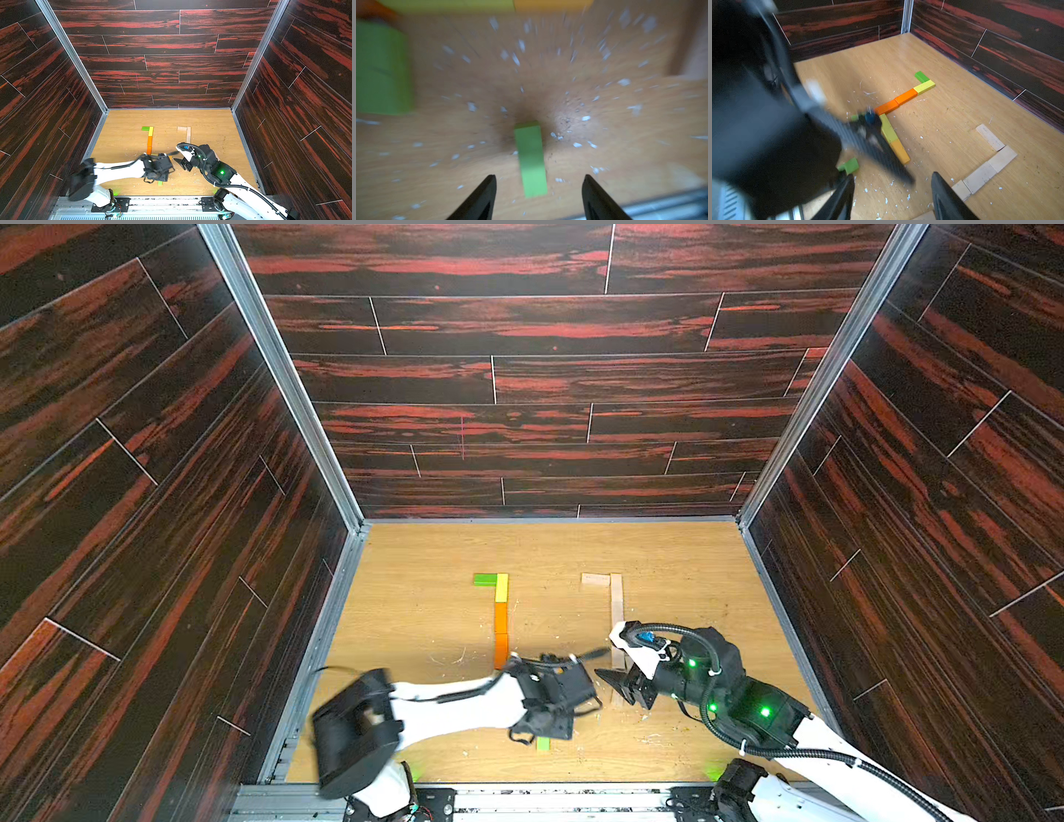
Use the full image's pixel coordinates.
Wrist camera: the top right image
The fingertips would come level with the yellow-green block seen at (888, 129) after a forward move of 0.232 meters.
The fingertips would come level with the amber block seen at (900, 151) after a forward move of 0.179 meters.
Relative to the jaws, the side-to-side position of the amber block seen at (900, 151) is 0.026 meters right.
